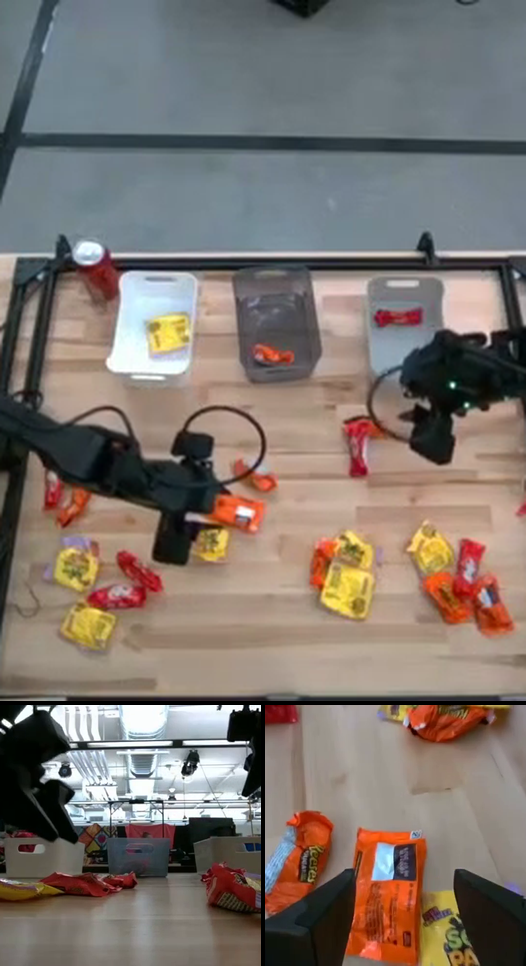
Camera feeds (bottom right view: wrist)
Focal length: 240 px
To center the gripper on the yellow packet located at [451, 933], go left or right?
Should be right.
is it lined up with the orange packet located at [386, 894] within 5 cm or not
Write 1 for yes and 0 for no.
1
In the camera's picture, would you move the gripper up or down to point at the yellow packet located at [451, 933]?
Direction: down.
How far in front of the end effector tip, along its axis, is the yellow packet located at [451, 933]?
Roughly 1.3 cm.
